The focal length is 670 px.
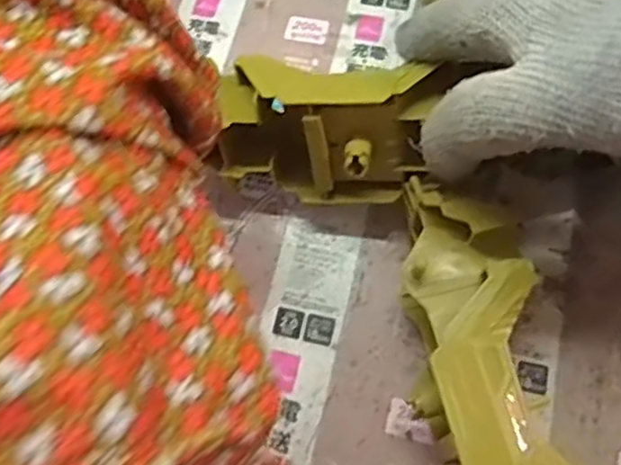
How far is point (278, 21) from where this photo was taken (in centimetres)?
37.3

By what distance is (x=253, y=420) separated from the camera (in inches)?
7.47

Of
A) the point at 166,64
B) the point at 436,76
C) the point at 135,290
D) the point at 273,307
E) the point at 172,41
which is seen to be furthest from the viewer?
the point at 273,307

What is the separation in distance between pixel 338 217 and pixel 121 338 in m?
0.178

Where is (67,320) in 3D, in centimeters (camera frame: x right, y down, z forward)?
(-5.3, 1.9, 14.8)

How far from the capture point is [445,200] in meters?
0.267

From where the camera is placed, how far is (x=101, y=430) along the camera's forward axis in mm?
146

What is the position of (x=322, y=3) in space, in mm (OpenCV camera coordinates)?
(7, -130, 374)

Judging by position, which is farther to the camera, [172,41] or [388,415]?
[388,415]

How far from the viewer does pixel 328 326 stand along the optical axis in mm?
310

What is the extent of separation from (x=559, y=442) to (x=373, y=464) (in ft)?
0.257

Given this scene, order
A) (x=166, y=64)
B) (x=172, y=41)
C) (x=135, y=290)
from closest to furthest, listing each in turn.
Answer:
(x=135, y=290) < (x=166, y=64) < (x=172, y=41)

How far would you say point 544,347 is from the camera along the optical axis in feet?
0.978

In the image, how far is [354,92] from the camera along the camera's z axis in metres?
0.269

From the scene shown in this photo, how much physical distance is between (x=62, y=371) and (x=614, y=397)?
236mm

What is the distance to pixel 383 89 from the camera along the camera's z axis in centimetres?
26.6

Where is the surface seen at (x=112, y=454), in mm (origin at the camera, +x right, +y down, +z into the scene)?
(-41, 46, 142)

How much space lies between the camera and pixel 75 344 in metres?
0.148

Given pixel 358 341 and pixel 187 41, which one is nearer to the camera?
pixel 187 41

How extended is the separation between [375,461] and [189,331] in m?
0.139

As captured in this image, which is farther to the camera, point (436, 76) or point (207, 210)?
point (436, 76)

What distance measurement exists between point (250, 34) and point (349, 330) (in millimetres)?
176

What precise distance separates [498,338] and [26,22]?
19.2cm
